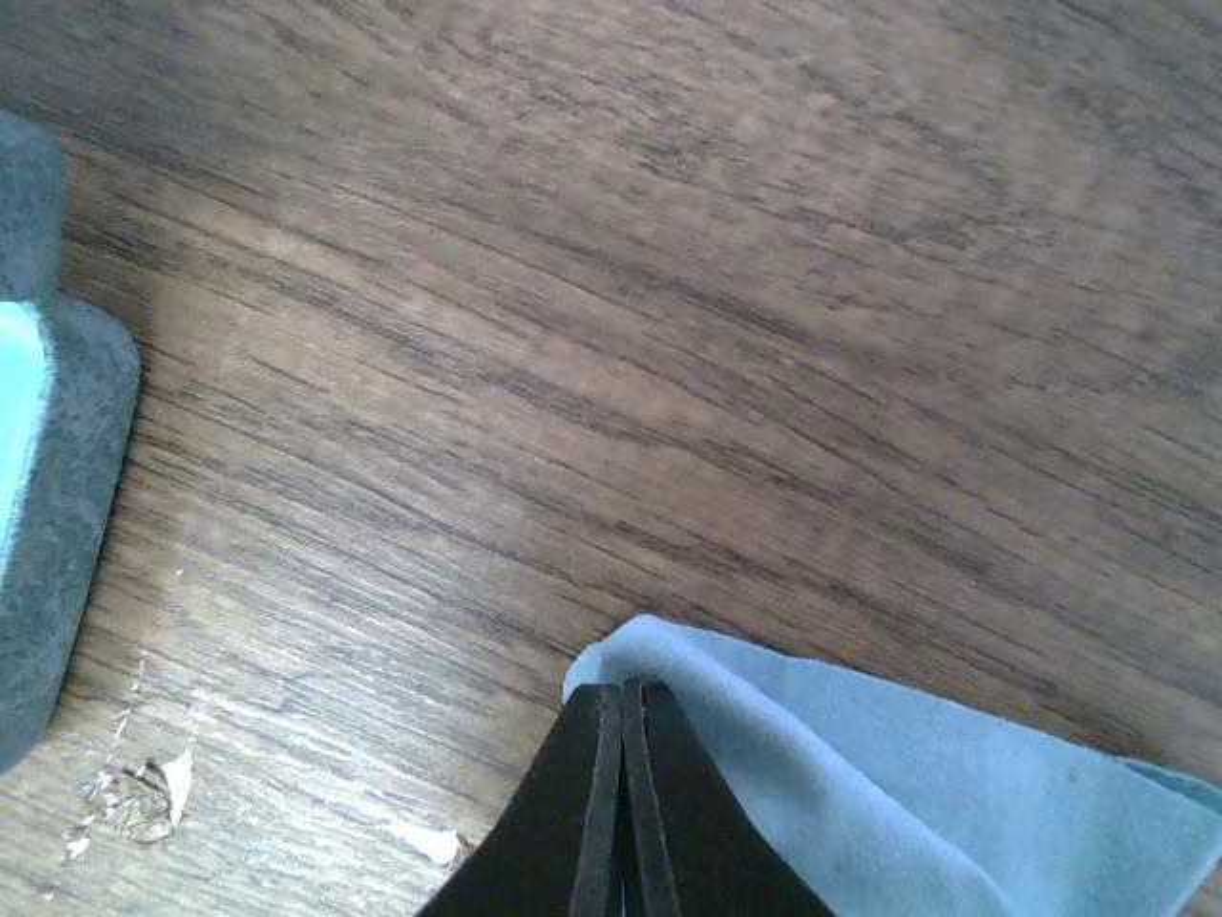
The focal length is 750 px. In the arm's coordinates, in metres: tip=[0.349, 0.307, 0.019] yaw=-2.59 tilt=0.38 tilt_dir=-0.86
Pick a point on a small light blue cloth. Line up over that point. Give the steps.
Small light blue cloth: pixel (905, 801)
Going straight down, the gripper lands at: (619, 727)
Error right in the image ≈ 0.037 m
Error up in the image ≈ -0.011 m
Image right, in the arm's axes = (cos(yaw), sin(yaw)) = (cos(-2.59), sin(-2.59)) = (-0.852, -0.524)
Image up, in the arm's axes = (-sin(yaw), cos(yaw)) = (0.524, -0.852)
Move = error right × image right + error up × image up = 0.037 × (-0.852, -0.524) + (-0.011) × (0.524, -0.852) = (-0.037, -0.010) m
Target = tip + move = (0.349, 0.307) + (-0.037, -0.010) = (0.312, 0.297) m
Length of the move = √((-0.037)² + (-0.010)²) = 0.038 m
Already lined up (within 0.02 m)? 0.038 ≥ 0.02, so no
